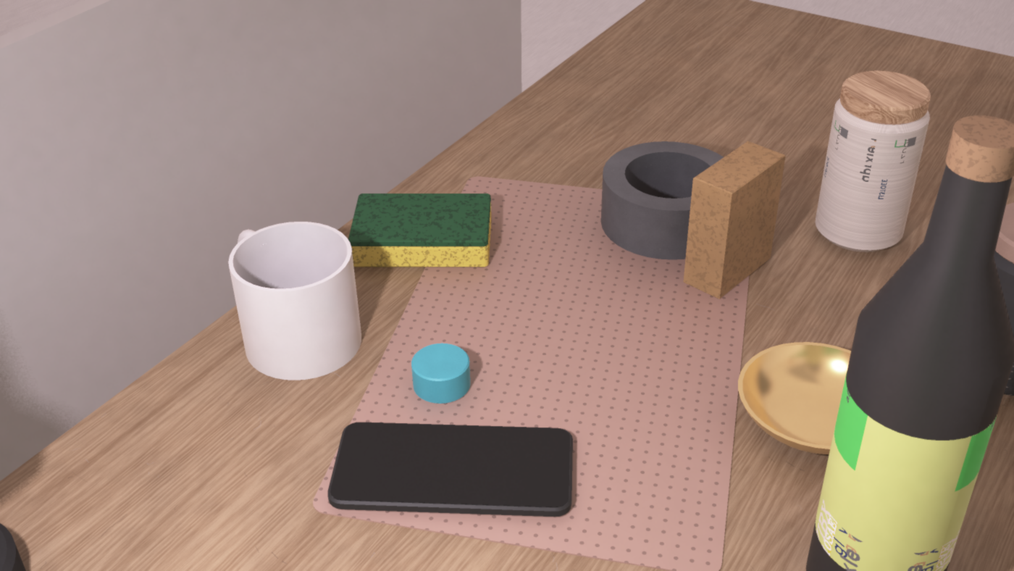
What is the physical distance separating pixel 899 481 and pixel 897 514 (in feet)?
0.078

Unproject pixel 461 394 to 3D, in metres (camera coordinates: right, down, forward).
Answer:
(-0.032, 0.077, 0.817)

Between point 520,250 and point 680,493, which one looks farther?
point 520,250

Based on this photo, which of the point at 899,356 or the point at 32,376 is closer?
the point at 899,356

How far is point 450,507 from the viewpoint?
0.727 m

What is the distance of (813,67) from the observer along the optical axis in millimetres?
1239

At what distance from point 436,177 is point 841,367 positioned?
16.65 inches

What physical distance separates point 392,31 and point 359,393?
0.650 meters

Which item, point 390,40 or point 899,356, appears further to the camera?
point 390,40

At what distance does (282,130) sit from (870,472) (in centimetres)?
82.0

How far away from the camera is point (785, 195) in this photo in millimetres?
1033

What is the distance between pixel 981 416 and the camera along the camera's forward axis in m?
0.563

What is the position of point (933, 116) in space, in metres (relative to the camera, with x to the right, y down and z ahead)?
(0.424, -0.168, 1.148)

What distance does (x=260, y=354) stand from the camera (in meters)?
0.834

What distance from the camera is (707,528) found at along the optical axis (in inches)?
28.28

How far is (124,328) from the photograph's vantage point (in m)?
1.134

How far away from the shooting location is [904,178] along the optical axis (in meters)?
0.916

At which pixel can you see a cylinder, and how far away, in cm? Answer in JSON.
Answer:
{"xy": [440, 373], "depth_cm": 80.6}
